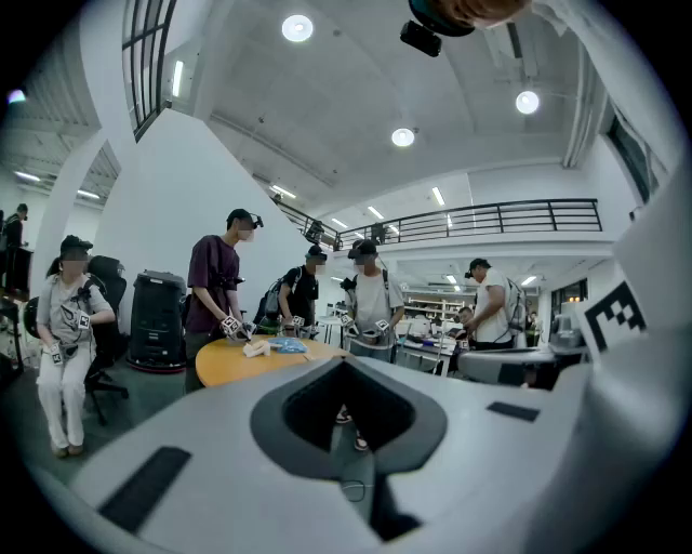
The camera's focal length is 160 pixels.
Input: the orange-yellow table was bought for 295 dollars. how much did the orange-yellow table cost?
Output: the orange-yellow table cost 295 dollars.
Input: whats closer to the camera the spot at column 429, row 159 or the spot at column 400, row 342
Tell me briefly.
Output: The spot at column 400, row 342 is nearer the lens.
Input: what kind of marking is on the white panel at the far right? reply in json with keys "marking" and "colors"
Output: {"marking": "blocky square tag pattern", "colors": ["black", "white"]}
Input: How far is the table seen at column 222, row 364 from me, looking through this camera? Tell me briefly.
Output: The camera is 2.0 feet from the table seen at column 222, row 364.
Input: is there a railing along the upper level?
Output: yes, a dark one
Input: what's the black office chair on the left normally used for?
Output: sitting on
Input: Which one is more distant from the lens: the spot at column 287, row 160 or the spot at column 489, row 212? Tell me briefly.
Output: It would be the spot at column 287, row 160.
